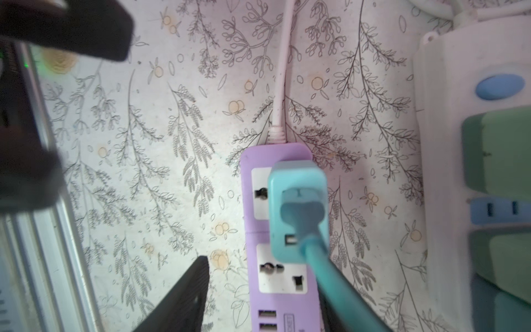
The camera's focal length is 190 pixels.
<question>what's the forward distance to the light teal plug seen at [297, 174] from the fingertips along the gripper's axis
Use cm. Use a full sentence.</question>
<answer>To be level with the light teal plug seen at [297, 174], the gripper must still advance 0.8 centimetres.</answer>
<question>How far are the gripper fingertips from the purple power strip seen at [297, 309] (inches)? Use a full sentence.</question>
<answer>Measured from the fingertips, the purple power strip seen at [297, 309] is 2.5 inches away.</answer>
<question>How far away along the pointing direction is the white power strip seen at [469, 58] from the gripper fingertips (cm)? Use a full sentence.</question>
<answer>Measured along the approach axis, the fingertips are short of the white power strip seen at [469, 58] by 6.0 centimetres.</answer>
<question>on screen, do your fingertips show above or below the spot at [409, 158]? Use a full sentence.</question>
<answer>In the 2D image, the fingertips are below the spot at [409, 158].</answer>
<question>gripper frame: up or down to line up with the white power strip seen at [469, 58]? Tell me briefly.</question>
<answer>You'd move up.</answer>
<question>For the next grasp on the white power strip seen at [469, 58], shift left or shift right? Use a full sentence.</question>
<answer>The side of the gripper that the white power strip seen at [469, 58] is on is the right.</answer>
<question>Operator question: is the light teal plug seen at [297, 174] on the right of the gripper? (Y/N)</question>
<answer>Y.</answer>
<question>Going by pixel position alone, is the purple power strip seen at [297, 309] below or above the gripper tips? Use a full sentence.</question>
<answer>In the shot, the purple power strip seen at [297, 309] is below the gripper tips.</answer>
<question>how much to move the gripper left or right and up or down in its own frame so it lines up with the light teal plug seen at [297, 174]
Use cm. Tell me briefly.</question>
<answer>Move 1.5 centimetres to the right and 4.7 centimetres up.</answer>
